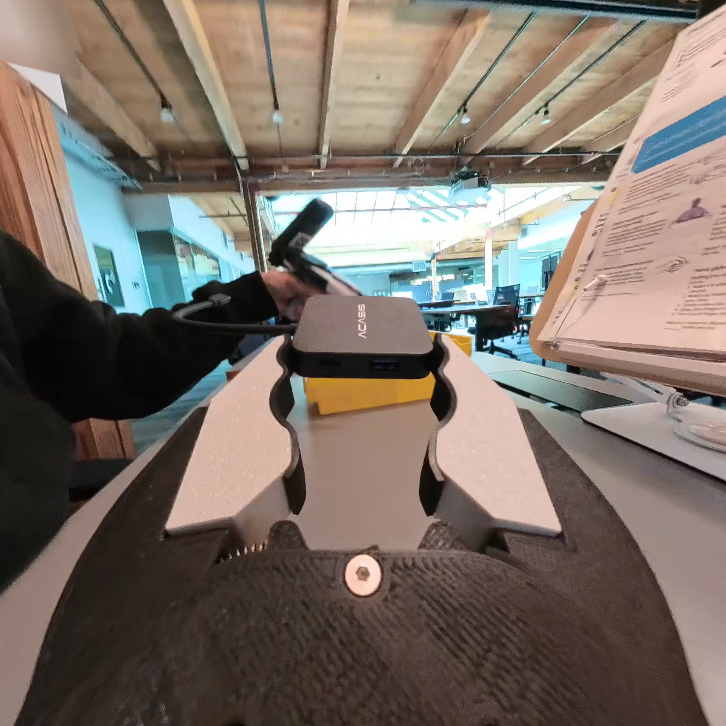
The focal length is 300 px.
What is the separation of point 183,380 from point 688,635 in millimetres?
548

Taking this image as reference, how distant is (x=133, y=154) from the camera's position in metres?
4.388

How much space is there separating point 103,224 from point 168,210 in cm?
106.2

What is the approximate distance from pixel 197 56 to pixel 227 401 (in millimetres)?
4067

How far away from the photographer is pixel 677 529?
212 mm

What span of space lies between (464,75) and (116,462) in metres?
4.986

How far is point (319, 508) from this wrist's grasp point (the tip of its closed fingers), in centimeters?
18.8

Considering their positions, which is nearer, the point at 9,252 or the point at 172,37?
the point at 9,252

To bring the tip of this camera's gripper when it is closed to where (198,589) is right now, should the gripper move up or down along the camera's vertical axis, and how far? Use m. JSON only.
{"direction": "down", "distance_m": 0.050}

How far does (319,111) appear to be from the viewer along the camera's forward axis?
13.066 feet

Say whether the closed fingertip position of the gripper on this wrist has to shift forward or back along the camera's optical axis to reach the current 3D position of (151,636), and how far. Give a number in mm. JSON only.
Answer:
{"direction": "back", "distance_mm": 110}

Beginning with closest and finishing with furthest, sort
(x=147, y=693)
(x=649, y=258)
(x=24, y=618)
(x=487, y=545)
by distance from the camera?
(x=147, y=693)
(x=487, y=545)
(x=24, y=618)
(x=649, y=258)

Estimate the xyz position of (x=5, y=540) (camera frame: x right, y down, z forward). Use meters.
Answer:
(-0.249, 0.123, 0.212)

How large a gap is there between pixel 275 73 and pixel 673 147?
4.367 m

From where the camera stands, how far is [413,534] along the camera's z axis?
22.9 cm

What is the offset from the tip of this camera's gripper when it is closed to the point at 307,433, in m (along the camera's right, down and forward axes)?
(-0.079, 0.114, 0.281)

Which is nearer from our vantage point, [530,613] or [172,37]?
[530,613]

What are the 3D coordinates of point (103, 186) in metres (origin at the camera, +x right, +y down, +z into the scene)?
(-3.564, -2.419, 4.176)

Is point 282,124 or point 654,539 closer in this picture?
point 654,539

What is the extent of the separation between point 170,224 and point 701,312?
20.309ft

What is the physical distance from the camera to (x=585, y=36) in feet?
9.906

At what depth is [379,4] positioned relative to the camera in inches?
104.67

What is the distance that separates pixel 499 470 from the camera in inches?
2.80

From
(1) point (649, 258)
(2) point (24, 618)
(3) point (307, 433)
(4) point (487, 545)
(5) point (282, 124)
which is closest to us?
(4) point (487, 545)

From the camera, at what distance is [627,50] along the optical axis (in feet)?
11.342

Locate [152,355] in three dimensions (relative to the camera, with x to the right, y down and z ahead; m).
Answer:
(-0.301, -0.011, 0.435)

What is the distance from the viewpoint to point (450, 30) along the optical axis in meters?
2.980
